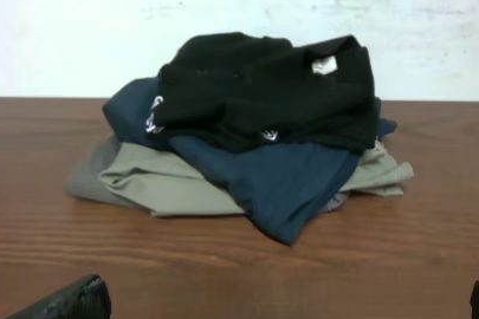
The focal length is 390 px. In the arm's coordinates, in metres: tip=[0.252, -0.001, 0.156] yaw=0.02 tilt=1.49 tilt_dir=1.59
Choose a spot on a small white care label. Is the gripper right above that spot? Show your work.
Small white care label: at (322, 66)
Going straight down, the gripper lands: below the image
Offset right in the image ≈ 0.033 m
Offset up in the image ≈ 0.349 m
Image right, in the arm's axes = (cos(yaw), sin(yaw)) = (cos(0.02), sin(0.02)) = (1.000, 0.020)
Image up, in the arm's axes = (-sin(yaw), cos(yaw)) = (-0.020, 1.000)
Move = offset right × image right + offset up × image up = 0.033 × (1.000, 0.020) + 0.349 × (-0.020, 1.000) = (0.026, 0.350) m
Target = tip + move = (0.252, -0.001) + (0.026, 0.350) = (0.278, 0.349) m
Length of the move = √(0.026² + 0.350²) = 0.351 m
Lined up (within 0.02 m)? 0.351 ≥ 0.02, so no
